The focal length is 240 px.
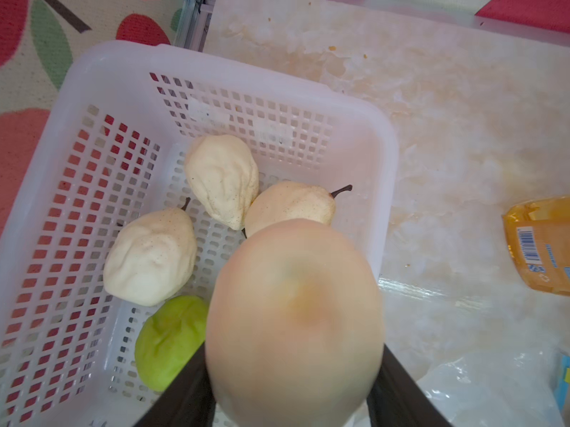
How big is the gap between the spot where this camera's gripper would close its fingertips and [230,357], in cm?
3.7

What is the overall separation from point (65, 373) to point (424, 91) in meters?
0.475

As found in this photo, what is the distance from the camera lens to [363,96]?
29.3cm

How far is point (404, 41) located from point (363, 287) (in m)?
0.349

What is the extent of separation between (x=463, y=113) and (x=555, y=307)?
0.234 m

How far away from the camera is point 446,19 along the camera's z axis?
0.314m

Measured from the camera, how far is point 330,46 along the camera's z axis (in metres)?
0.302

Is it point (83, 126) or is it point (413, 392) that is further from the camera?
point (83, 126)

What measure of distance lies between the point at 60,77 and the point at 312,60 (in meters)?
0.256

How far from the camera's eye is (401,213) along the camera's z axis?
277mm

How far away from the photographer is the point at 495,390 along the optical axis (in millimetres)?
254

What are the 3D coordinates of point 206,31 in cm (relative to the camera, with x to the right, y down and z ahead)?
(-10.3, -22.6, 31.6)

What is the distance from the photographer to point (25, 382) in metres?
0.203

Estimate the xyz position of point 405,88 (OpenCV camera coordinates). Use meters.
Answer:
(0.152, -0.148, 0.293)

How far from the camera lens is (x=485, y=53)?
0.296m

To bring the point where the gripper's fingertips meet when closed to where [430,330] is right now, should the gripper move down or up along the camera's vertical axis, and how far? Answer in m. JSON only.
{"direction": "down", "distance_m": 0.074}

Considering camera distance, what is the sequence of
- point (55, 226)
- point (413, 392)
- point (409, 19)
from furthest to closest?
point (409, 19), point (55, 226), point (413, 392)

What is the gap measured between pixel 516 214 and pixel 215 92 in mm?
338

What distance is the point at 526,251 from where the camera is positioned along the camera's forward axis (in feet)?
0.804

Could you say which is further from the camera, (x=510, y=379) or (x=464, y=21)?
(x=464, y=21)

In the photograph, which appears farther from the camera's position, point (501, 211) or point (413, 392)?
point (501, 211)

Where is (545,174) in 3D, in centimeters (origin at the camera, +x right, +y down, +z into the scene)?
(31.6, -4.4, 27.7)

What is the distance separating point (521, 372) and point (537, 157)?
23.3cm

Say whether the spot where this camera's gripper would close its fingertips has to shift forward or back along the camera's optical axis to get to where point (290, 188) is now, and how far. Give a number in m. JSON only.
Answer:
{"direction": "forward", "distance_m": 0.111}

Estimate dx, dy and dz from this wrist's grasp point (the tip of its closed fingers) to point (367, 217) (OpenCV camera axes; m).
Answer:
(0.059, -0.046, 0.081)

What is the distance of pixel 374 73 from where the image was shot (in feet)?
0.973

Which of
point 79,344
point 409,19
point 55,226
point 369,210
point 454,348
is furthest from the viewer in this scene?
point 409,19
